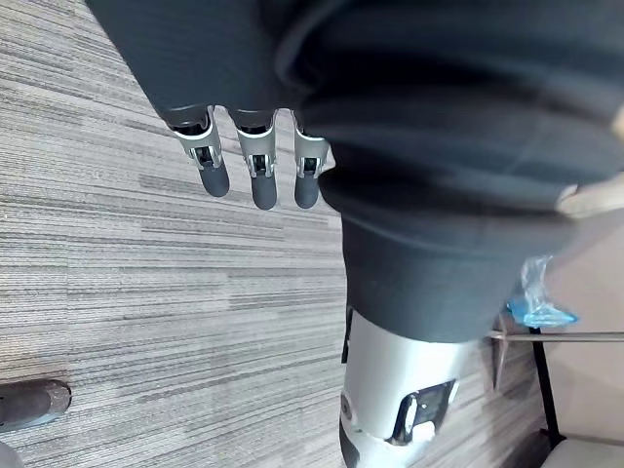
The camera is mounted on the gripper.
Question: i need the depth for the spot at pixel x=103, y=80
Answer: 56.7cm.

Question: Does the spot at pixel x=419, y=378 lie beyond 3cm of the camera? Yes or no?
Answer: Yes.

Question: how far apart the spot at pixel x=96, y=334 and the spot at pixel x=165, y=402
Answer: 17.0cm.

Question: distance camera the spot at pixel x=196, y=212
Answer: 63.0cm.

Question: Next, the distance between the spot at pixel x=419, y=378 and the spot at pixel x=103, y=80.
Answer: 74.5cm.

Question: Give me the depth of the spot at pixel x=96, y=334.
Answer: 49.7cm.

